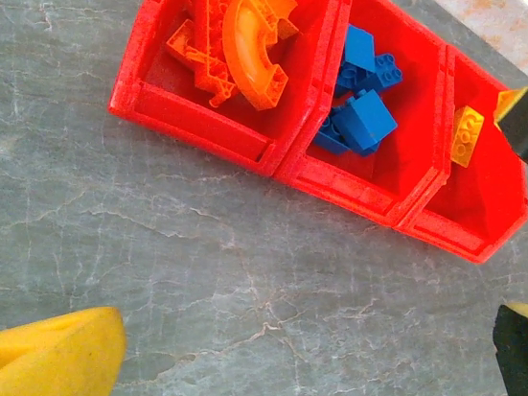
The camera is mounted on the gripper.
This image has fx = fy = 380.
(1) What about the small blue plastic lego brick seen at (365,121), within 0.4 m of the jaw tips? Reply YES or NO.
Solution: YES
